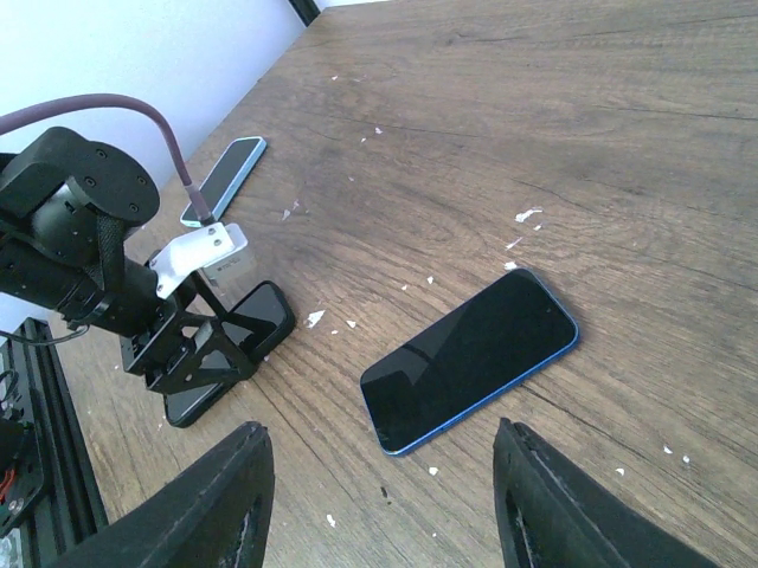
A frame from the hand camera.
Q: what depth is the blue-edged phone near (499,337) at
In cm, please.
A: Roughly 30.0cm.
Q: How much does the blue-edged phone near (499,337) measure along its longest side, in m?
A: 0.146m or so.
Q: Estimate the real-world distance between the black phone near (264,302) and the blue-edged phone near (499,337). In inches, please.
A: I get 9.1in.
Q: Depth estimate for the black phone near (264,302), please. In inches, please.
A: About 17.3in.
